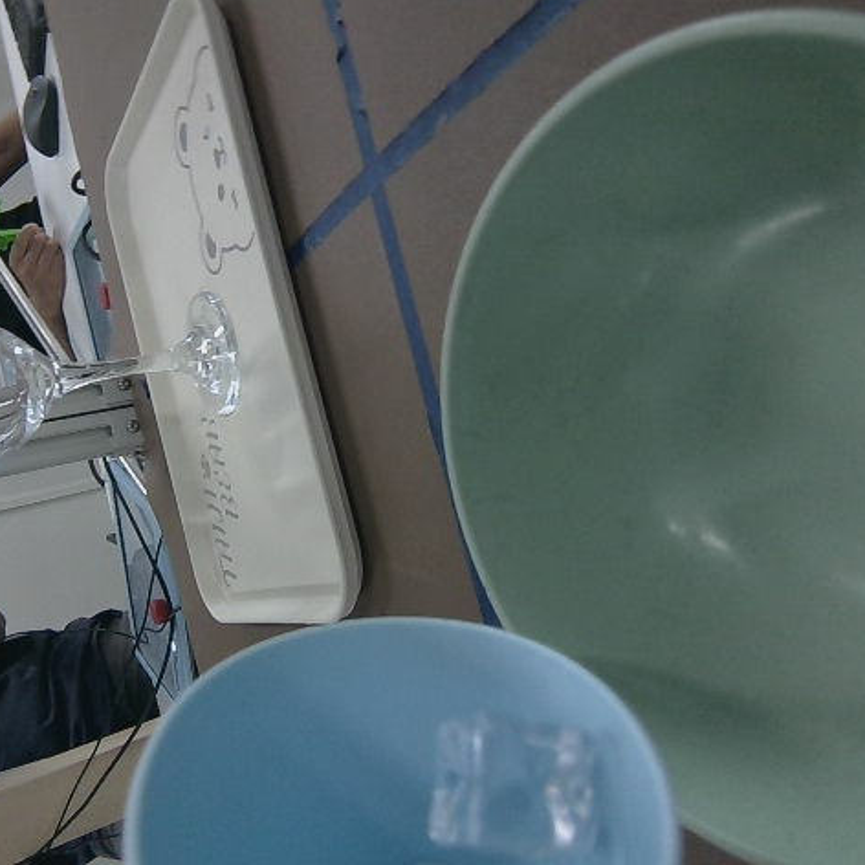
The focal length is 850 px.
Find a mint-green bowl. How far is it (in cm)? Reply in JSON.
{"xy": [682, 332], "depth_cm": 18.7}
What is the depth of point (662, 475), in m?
0.196
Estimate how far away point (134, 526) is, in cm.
102.7
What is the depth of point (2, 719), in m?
1.444
